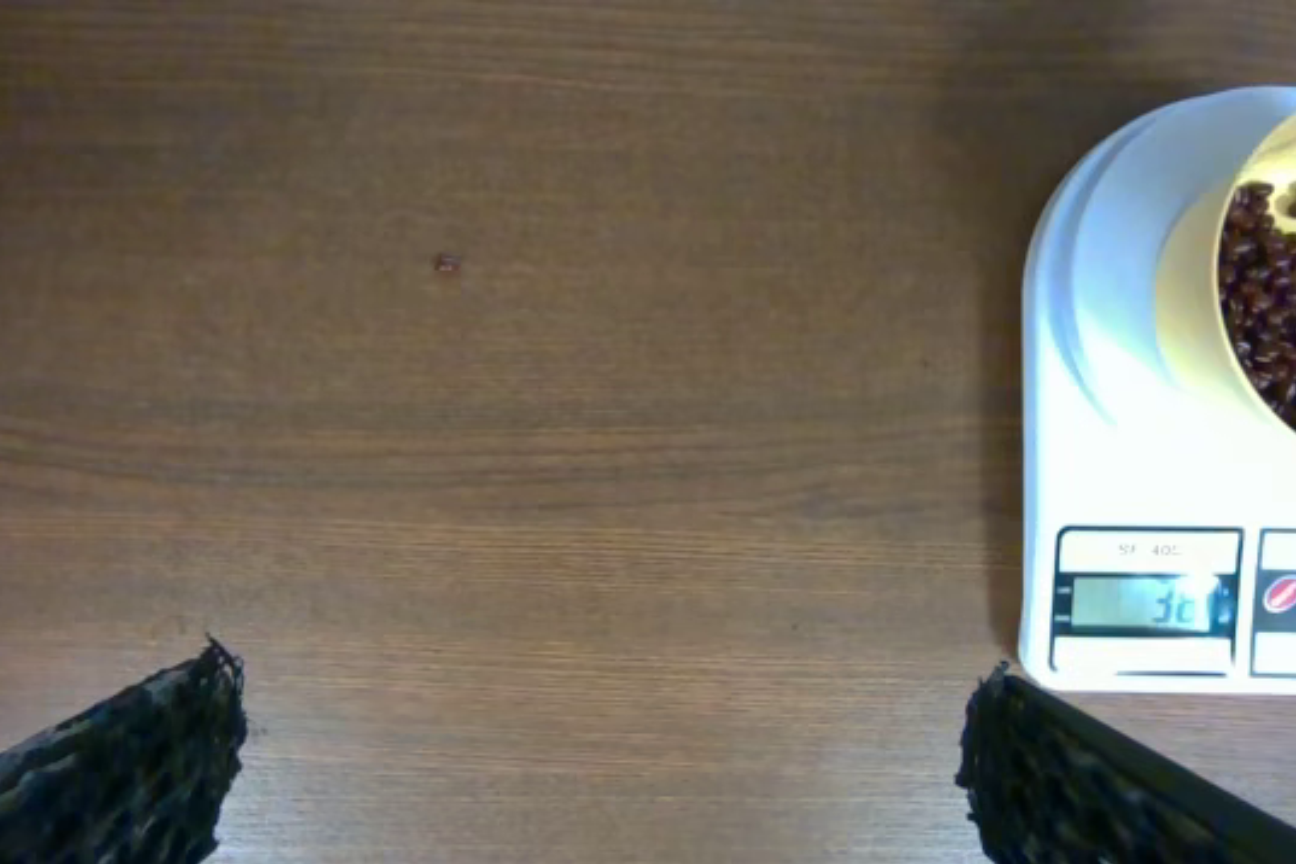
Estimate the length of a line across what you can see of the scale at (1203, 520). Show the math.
Actual size ~ 21.7 cm
Edges: (1204, 97), (1204, 691)
Size in the image = 691 - 97 = 594 px
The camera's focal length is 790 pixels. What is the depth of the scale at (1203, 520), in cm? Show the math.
Distance = focal length * actual size / size in the image = 790 * 21.7 / 594 = 28.9 cm
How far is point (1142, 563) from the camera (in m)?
0.286
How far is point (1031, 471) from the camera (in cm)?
29.2
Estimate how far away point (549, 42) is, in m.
0.321
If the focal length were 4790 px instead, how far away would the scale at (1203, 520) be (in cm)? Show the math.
Distance = focal length * actual size / size in the image = 4790 * 21.7 / 594 = 175.0 cm
